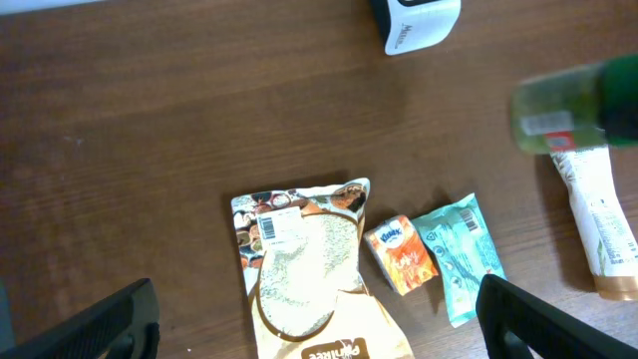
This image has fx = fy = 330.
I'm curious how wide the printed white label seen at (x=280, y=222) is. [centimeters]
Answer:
The printed white label seen at (x=280, y=222): about 4.9 cm.
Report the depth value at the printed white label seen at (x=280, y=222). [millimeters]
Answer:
I'd estimate 357 mm.
